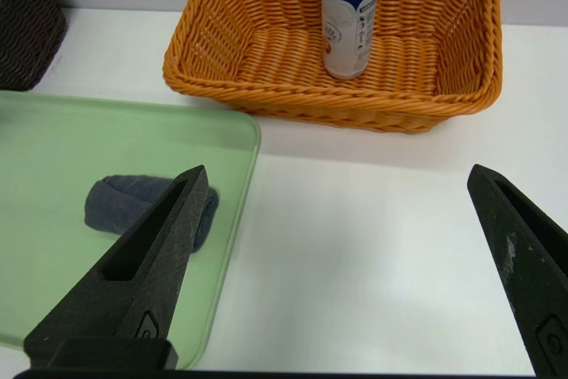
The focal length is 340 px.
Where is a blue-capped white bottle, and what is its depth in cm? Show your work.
Location: (354, 18)
Edges: (323, 38), (371, 38)
Size in pixels = 371 − 323 = 48 px
Actual size ≈ 4.7 cm
Depth = focal length × actual size ÷ size in pixels = 340 × 4.7 ÷ 48 = 33.3 cm
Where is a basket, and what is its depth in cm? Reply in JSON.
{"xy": [244, 54], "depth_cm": 41.3}
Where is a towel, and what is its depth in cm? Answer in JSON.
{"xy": [122, 194], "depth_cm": 30.4}
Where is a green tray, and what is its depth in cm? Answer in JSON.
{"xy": [49, 142], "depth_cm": 40.1}
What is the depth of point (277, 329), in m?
0.295
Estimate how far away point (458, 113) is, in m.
0.275
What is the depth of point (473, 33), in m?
0.322
